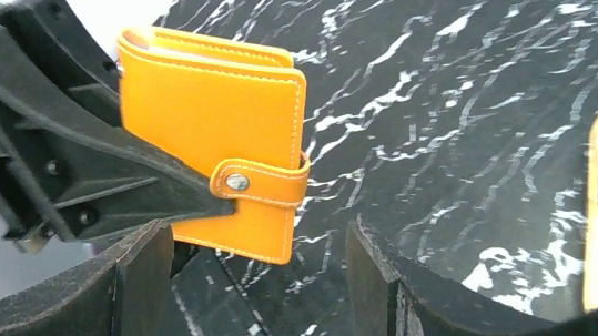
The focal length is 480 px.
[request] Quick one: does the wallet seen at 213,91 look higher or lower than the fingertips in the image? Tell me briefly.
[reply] In the image, the wallet seen at 213,91 appears higher than the fingertips.
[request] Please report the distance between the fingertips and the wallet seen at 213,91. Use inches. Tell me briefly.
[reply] The distance from the fingertips to the wallet seen at 213,91 is 2.4 inches.
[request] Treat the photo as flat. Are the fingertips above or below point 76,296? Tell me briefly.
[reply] The fingertips appear above point 76,296 in the photo.
